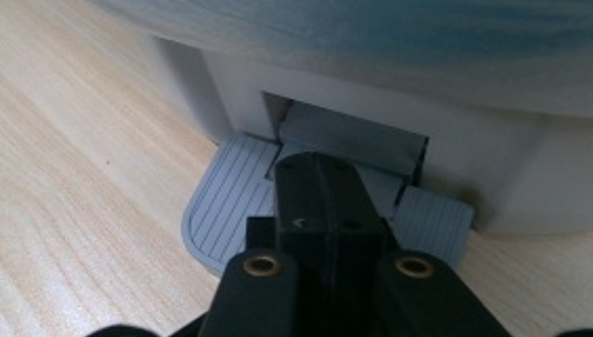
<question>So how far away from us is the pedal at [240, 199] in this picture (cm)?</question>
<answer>It's about 9.7 cm away.</answer>
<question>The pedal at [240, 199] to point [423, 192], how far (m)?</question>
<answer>0.038 m or so.</answer>
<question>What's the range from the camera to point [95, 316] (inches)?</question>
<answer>About 4.6 in.</answer>
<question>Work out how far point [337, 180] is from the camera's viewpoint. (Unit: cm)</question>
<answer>It's about 9.0 cm away.</answer>
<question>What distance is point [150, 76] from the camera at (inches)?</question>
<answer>I'd say 6.4 in.</answer>
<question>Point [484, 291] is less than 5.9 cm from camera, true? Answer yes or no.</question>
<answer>no</answer>
